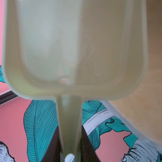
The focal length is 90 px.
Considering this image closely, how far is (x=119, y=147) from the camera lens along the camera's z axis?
0.369m

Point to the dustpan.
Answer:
(73,49)

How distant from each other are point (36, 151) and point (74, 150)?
387 mm

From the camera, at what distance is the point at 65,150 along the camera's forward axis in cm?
7.2

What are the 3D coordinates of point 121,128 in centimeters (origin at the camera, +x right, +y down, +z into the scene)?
(15.9, 18.1, 39.9)

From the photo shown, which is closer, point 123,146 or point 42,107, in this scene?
point 123,146

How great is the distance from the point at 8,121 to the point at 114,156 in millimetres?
469

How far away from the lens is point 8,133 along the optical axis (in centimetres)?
37.2

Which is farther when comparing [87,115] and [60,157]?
[87,115]

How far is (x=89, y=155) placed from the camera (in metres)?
0.064

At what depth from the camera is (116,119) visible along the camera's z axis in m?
0.414

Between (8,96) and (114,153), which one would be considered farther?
(8,96)

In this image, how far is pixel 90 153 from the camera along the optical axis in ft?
0.213

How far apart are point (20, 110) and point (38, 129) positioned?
13.4 centimetres

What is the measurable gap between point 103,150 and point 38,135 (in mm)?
262

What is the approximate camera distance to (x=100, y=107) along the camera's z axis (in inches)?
17.23

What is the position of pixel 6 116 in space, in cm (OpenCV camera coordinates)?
(-36.4, 16.3, 40.7)

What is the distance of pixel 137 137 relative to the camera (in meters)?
0.387
